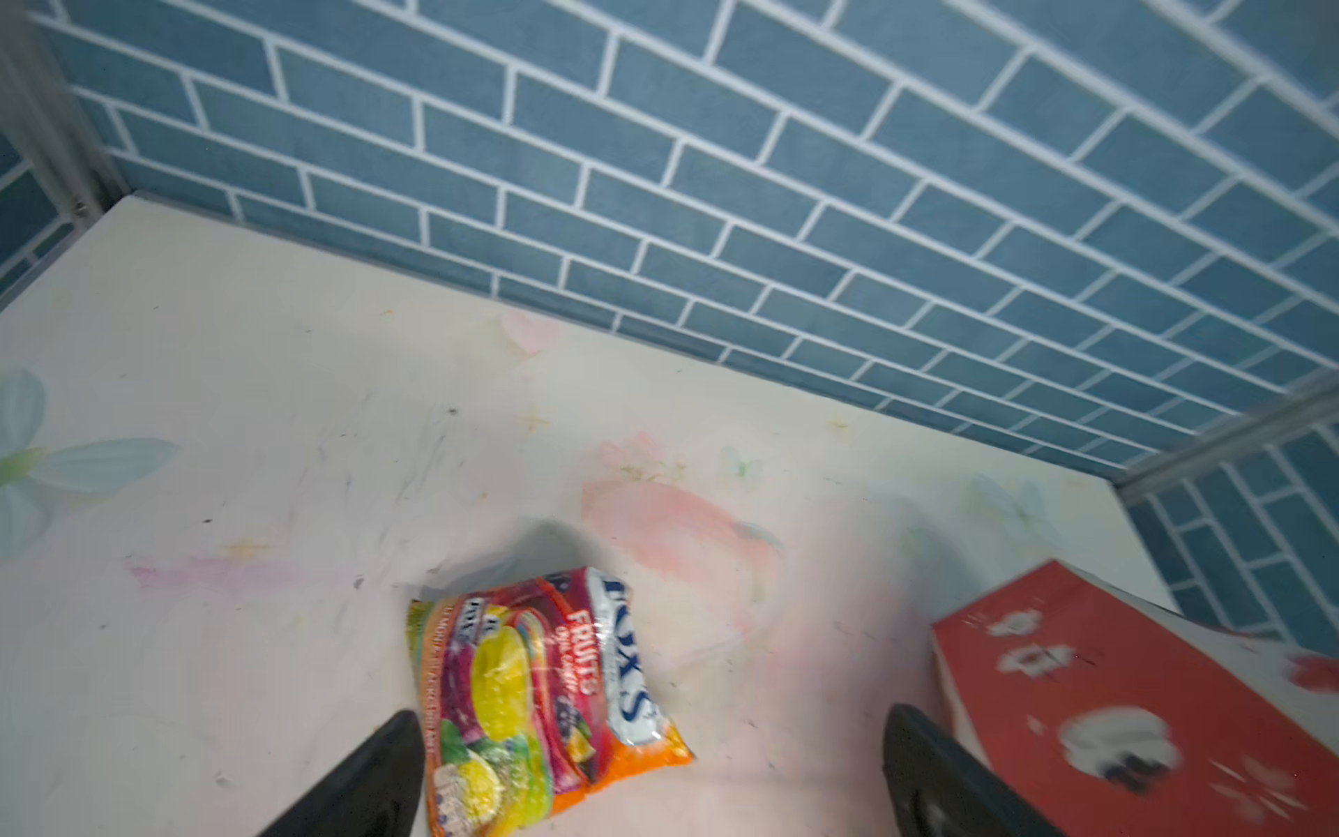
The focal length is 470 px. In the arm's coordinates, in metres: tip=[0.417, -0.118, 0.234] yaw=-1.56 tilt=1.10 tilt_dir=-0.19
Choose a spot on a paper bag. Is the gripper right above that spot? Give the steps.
Paper bag: at (1123, 689)
Spot straight below the gripper: (515, 774)
Offset right in the image ≈ 0.279 m
Offset up in the image ≈ 0.029 m
Image right, in the arm's axes = (cos(yaw), sin(yaw)) = (cos(-1.56), sin(-1.56)) = (0.011, -1.000)
Image up, in the arm's axes = (-sin(yaw), cos(yaw)) = (1.000, 0.011)
Move = offset right * image right + offset up * image up = 0.279 * (0.011, -1.000) + 0.029 * (1.000, 0.011) = (0.032, -0.279) m
Target = tip + move = (0.417, -0.118) + (0.032, -0.279) = (0.449, -0.397) m
Length of the move = sqrt(0.032^2 + (-0.279)^2) = 0.281 m
Lined up (within 0.02 m)? 0.281 >= 0.02, so no
